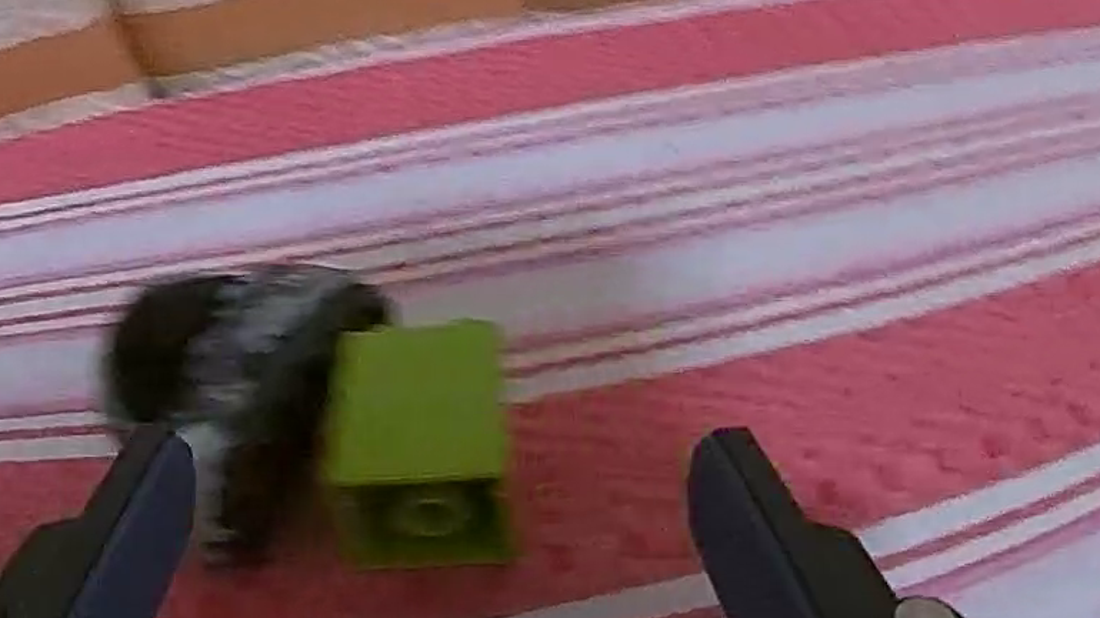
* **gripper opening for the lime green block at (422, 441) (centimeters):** 3
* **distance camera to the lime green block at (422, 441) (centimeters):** 15
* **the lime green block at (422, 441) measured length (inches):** 2
